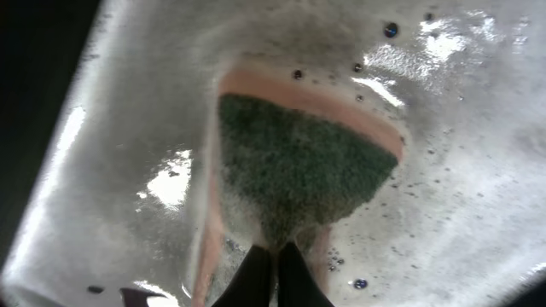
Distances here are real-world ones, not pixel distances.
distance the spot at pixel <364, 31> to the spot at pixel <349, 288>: 3.9 inches.
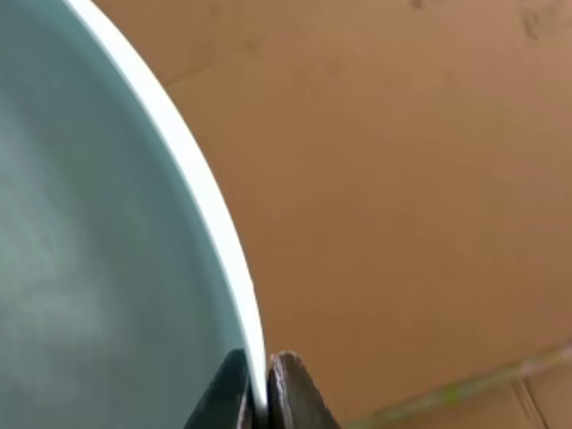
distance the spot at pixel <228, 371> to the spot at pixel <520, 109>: 25.4 inches.
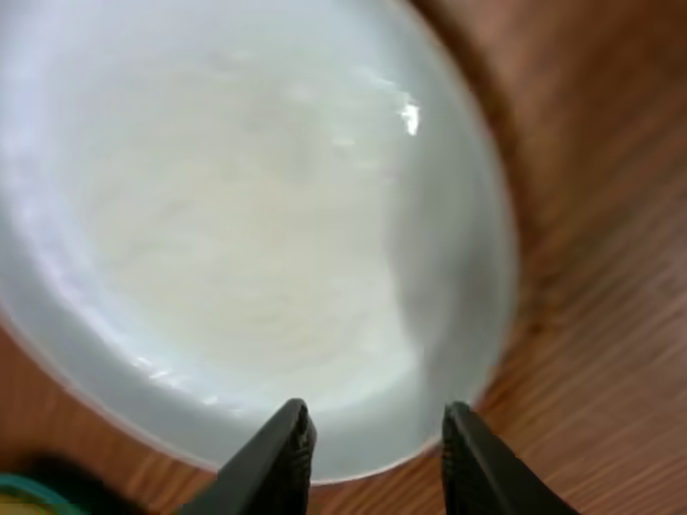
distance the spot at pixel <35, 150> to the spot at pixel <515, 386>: 7.1 inches.
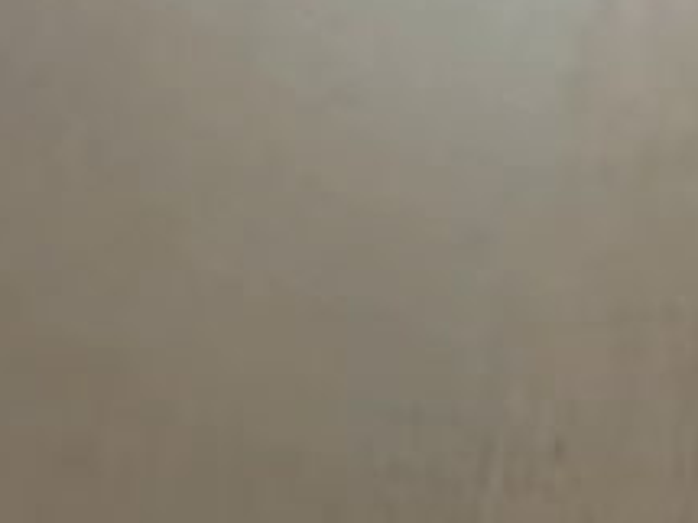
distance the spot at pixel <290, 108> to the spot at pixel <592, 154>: 7.0 inches.
